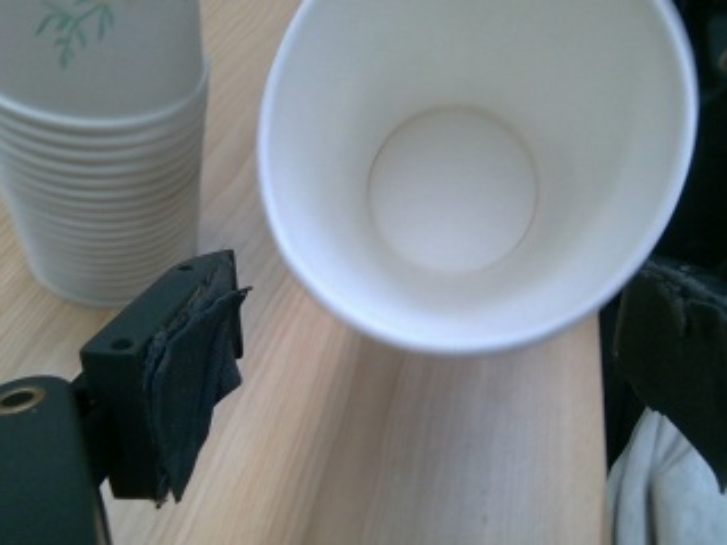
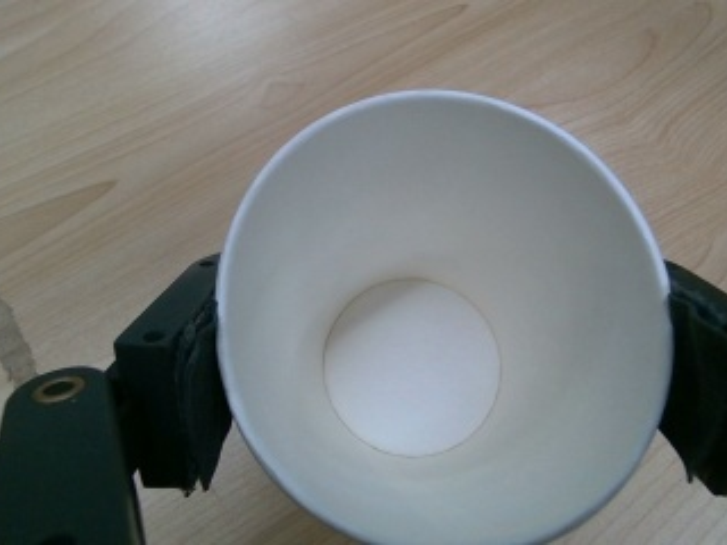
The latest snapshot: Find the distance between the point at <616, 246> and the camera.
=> From where the picture was taken, the point at <616, 246> is about 88 mm away.
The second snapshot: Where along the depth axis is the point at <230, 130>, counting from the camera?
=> The point at <230, 130> has a depth from the camera of 194 mm.
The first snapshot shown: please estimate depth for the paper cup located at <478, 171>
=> Seen from the camera, the paper cup located at <478, 171> lies at a depth of 131 mm.
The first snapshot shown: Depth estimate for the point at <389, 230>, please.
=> Along the camera's viewing axis, the point at <389, 230> is 136 mm out.
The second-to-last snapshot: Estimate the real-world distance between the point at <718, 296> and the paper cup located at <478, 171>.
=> The distance from the point at <718, 296> to the paper cup located at <478, 171> is 70 mm.
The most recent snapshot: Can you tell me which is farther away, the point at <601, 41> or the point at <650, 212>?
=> From the camera's viewpoint, the farther of the point at <601, 41> and the point at <650, 212> is the point at <601, 41>.
